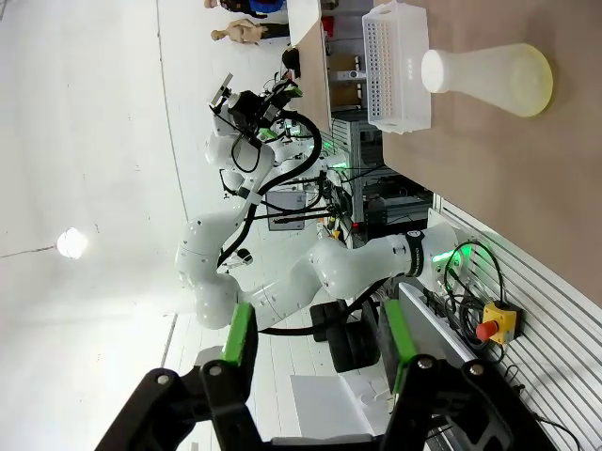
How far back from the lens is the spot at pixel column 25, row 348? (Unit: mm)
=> 2508 millimeters.
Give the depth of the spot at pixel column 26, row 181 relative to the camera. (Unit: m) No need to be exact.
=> 3.43 meters.
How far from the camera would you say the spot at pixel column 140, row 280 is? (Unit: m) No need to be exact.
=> 3.87 meters.
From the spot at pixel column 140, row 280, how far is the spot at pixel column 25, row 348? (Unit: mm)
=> 1703 millimeters.
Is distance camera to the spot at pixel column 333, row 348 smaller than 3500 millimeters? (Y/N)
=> Y.
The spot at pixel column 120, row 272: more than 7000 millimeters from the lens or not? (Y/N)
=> N.
